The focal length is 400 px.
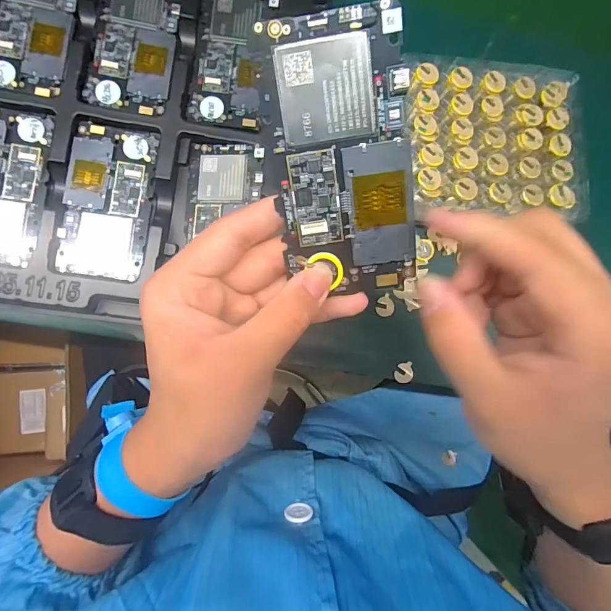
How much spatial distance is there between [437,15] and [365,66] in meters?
0.317

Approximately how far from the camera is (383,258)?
0.203 m

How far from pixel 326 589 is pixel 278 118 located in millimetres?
247

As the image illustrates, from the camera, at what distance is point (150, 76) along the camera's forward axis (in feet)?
1.112

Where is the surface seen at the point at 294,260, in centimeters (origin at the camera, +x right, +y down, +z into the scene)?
(-0.6, -2.3, 20.8)

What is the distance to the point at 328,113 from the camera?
0.591ft

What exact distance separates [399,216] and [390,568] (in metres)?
0.224

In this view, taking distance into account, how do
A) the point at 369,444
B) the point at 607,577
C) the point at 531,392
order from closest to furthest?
the point at 531,392, the point at 607,577, the point at 369,444

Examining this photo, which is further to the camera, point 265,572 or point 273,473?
point 273,473

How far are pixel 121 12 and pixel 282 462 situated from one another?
1.337 ft

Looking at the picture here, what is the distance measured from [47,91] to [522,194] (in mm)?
412

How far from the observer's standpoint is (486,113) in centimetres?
35.2

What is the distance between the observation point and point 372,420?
1.692ft

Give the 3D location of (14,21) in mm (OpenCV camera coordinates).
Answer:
(-241, -235, 329)

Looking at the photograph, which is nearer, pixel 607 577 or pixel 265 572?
pixel 265 572

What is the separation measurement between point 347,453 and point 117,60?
0.434 m

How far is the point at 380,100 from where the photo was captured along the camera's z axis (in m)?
0.179

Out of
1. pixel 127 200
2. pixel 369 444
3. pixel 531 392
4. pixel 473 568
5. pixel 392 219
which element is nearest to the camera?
pixel 531 392

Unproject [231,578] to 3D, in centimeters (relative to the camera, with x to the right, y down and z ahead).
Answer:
(-3.9, 14.4, 21.0)

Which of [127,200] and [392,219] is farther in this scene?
[127,200]

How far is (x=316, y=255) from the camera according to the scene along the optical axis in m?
0.206

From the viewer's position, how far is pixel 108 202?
331mm

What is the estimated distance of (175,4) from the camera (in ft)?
1.121
